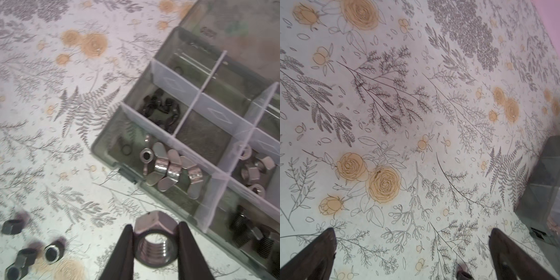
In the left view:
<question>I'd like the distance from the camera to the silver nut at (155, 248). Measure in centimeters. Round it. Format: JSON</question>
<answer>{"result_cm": 8}</answer>
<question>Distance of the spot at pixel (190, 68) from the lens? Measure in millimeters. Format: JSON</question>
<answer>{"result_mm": 262}</answer>
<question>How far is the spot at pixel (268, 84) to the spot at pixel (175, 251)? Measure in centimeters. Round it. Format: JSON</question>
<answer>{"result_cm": 22}</answer>
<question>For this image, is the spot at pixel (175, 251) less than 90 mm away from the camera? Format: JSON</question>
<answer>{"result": true}</answer>
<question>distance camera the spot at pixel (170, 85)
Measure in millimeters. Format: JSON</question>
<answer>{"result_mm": 233}</answer>
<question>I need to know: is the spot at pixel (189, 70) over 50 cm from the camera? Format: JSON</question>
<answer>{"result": false}</answer>
